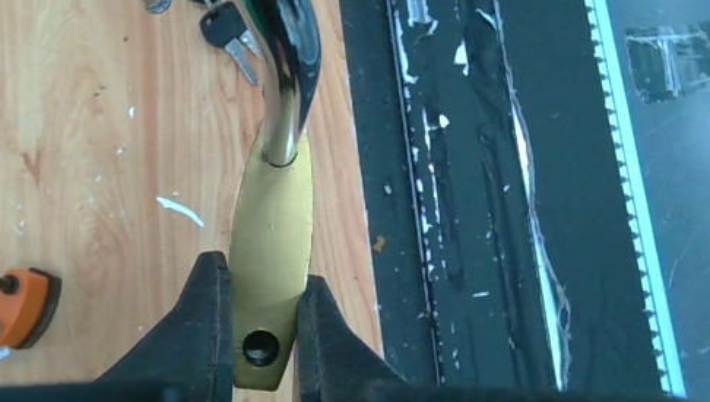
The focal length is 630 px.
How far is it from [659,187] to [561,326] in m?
0.100

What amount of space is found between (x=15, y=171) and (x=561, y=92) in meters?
0.339

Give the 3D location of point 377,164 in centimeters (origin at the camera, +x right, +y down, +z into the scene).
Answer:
(1.2, -2.2, 38.8)

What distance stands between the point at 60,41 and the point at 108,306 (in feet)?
0.576

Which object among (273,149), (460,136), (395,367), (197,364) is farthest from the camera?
(460,136)

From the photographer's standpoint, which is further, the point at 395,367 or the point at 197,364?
the point at 395,367

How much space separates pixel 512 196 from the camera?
0.384 meters

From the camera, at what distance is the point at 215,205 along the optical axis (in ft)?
1.229

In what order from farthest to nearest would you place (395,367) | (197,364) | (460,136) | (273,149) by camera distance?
1. (460,136)
2. (395,367)
3. (273,149)
4. (197,364)

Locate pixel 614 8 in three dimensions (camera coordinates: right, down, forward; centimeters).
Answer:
(15.7, -11.8, 40.7)

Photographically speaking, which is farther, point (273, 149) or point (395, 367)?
point (395, 367)

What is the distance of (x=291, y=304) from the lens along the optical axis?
0.404ft

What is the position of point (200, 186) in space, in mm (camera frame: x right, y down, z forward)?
(-94, -9, 376)

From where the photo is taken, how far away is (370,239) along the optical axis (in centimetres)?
37.9

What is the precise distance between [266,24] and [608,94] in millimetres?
350

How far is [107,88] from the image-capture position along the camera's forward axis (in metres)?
0.386

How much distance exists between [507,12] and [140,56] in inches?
9.12

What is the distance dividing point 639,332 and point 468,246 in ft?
0.337

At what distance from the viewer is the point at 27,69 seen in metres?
0.386

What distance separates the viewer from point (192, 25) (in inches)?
15.62

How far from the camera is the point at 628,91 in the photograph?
39.7cm

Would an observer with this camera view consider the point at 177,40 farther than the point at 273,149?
Yes

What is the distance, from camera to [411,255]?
14.89 inches
